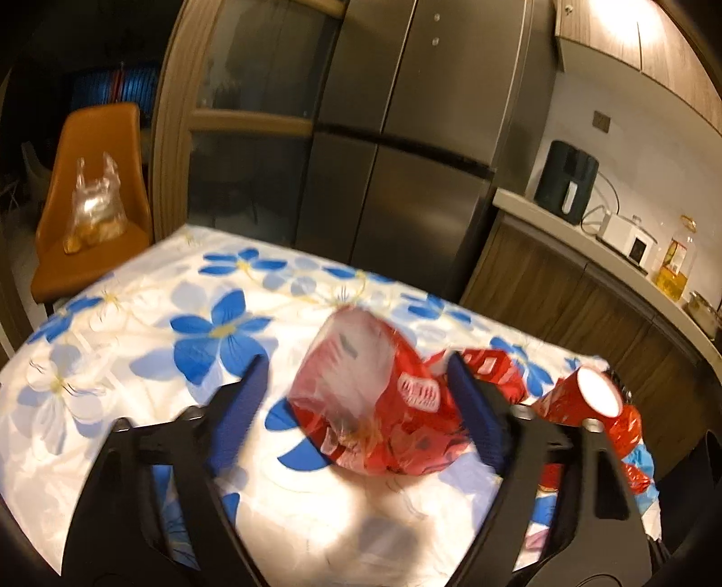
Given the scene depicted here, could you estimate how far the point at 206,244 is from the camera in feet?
1.11

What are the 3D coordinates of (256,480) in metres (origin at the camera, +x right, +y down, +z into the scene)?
(-0.057, 0.108, 0.119)

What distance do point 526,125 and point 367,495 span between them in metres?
1.02

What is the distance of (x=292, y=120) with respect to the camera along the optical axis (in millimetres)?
916

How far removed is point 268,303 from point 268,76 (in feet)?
3.27

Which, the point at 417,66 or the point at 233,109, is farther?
the point at 233,109

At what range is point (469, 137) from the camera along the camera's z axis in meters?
0.59

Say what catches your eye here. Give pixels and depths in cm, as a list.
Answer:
- tall steel refrigerator (405, 148): 72.4 cm

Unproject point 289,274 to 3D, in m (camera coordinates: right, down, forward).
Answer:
(-0.080, -0.015, 0.317)

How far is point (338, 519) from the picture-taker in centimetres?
11.1

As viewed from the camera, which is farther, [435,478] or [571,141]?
[571,141]

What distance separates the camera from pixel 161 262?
275mm

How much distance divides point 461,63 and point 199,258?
2.529 feet

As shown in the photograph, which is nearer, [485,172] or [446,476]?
[446,476]

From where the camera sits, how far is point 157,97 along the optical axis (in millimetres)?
528

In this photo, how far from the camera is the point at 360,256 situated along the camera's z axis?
0.95 meters

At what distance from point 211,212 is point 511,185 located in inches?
43.32

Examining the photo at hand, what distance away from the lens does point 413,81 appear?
628 mm
